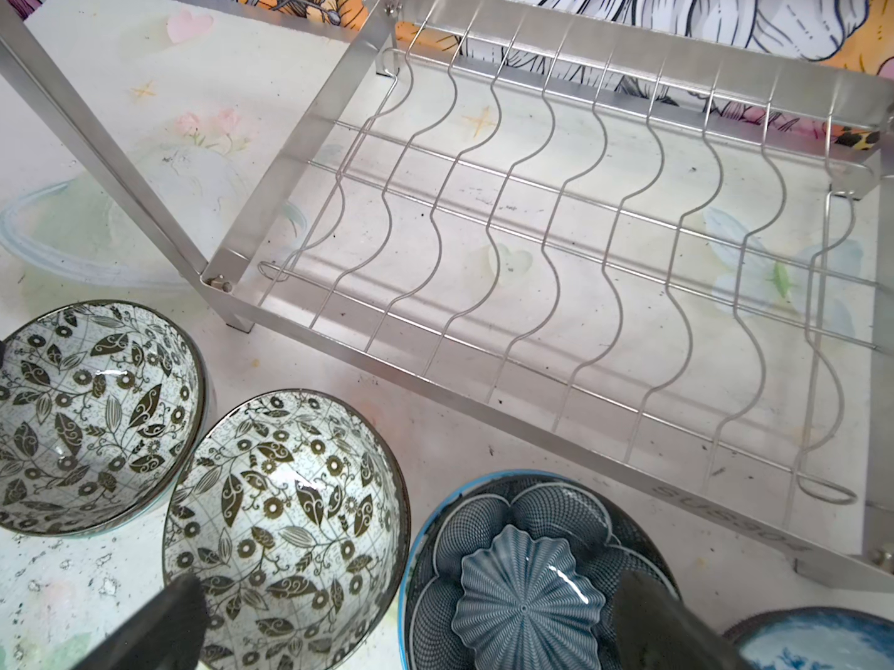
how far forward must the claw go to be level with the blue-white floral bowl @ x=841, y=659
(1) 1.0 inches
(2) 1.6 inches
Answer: 2
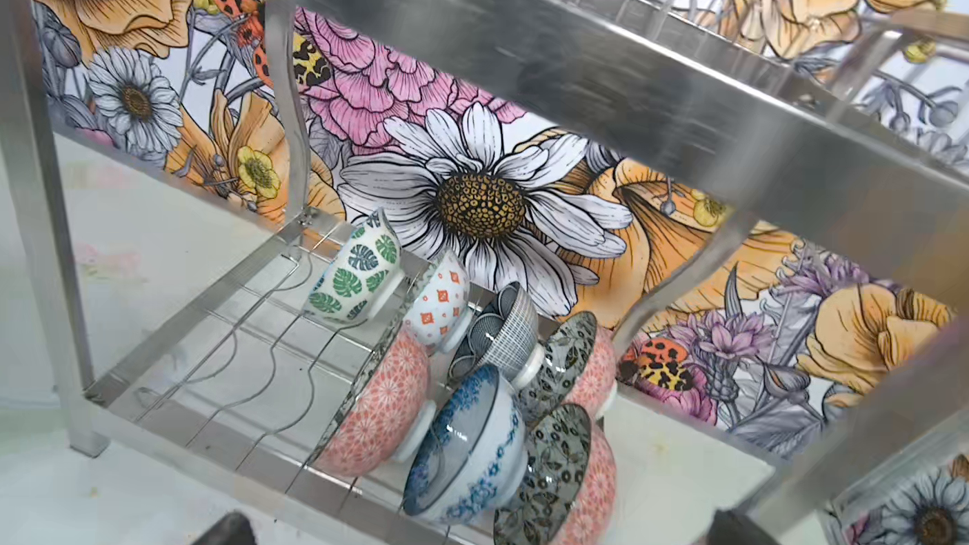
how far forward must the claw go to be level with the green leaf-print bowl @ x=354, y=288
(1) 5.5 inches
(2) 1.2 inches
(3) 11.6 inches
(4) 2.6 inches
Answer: 3
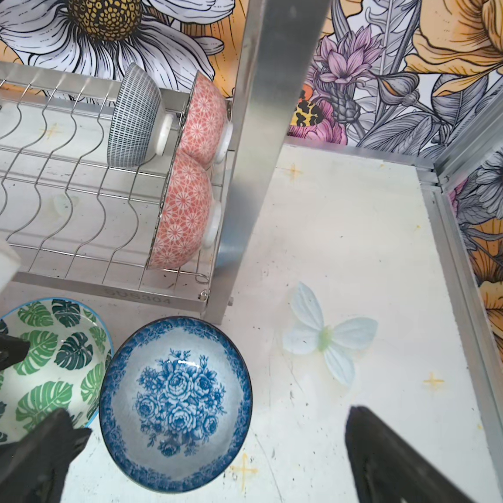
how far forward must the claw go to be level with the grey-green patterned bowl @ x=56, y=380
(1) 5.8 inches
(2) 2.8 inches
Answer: 1
